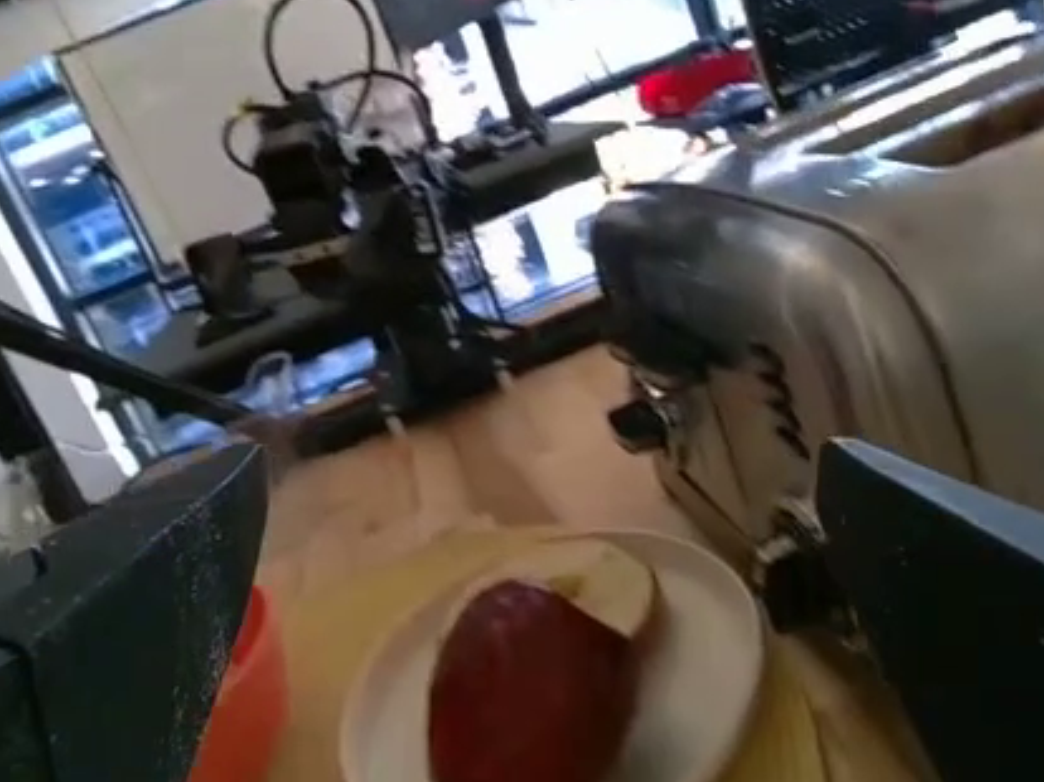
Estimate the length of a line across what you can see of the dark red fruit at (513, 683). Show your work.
True span ~ 7.4 cm
Edges: (432, 683), (636, 683)
Apparent span = 636 - 432 = 204 px
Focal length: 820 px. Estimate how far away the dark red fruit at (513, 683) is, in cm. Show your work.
Depth = focal length * true span / apparent span = 820 * 7.4 / 204 = 29.7 cm
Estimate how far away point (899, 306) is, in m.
0.216
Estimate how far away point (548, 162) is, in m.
1.120
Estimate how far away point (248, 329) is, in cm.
111.8
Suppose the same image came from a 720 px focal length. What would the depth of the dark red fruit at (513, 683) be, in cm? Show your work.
Depth = focal length * true span / apparent span = 720 * 7.4 / 204 = 26.1 cm
